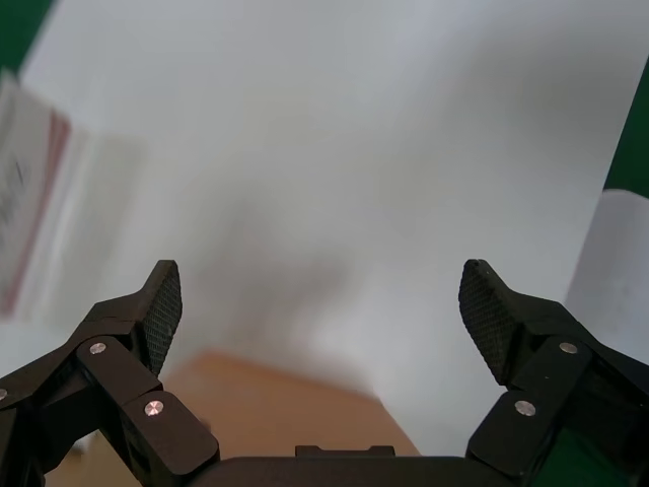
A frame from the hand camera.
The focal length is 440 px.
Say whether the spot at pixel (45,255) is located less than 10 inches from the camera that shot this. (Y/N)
N.

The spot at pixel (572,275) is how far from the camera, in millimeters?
Maybe 445 millimeters.

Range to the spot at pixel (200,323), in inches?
Roughly 15.9 inches from the viewpoint.

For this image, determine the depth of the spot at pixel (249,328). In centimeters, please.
40.9 centimeters or so.

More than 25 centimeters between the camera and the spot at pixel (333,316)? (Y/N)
Y.

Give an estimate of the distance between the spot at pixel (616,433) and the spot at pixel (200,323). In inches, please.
roughly 13.9 inches

